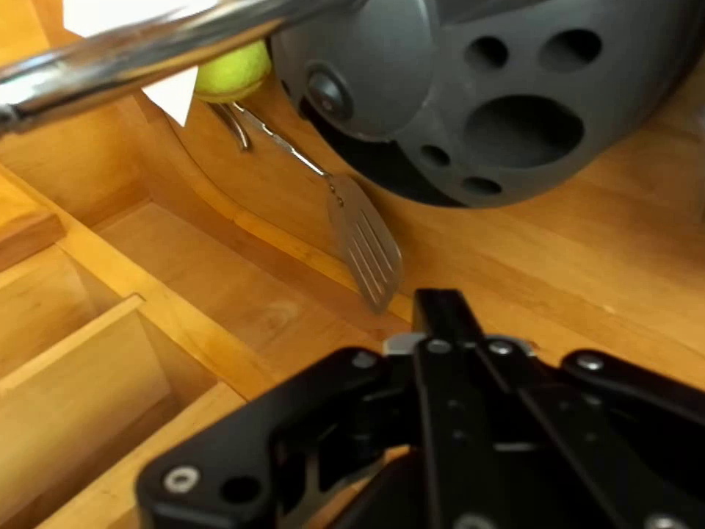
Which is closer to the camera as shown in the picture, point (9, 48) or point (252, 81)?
point (252, 81)

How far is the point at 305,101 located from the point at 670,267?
0.572 ft

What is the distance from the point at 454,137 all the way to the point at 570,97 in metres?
0.036

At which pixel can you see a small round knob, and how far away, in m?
(328, 92), 0.185 m

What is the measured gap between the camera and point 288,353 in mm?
405

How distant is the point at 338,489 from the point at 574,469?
5.1 centimetres

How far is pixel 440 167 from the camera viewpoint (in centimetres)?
19.1

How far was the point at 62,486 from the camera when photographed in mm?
251

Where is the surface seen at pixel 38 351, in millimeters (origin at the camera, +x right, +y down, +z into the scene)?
(-172, 48, 291)

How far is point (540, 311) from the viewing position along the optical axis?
12.04 inches

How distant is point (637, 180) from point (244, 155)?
289mm

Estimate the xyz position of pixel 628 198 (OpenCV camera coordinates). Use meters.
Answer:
(0.119, -0.029, 0.237)

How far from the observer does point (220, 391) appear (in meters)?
0.208

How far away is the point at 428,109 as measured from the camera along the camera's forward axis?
17.3cm

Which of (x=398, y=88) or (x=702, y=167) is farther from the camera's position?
(x=702, y=167)

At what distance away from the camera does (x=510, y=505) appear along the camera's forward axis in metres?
0.074

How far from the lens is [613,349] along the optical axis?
0.286 metres
